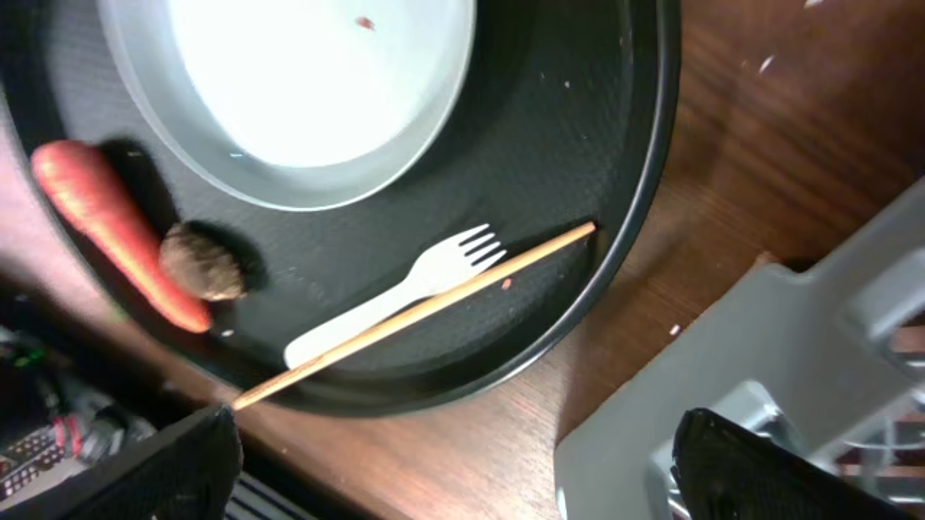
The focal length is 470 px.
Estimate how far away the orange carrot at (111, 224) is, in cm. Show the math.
True size ≈ 13.1 cm
Edges: (50, 143), (192, 331)
Size in pixels = √((192 − 50)² + (331 − 143)²) = 236 px
Depth = focal length × true size ÷ size in pixels = 470 × 13.1 ÷ 236 = 26.1 cm
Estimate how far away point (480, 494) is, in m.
0.307
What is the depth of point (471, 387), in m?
0.260
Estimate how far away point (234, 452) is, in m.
0.094
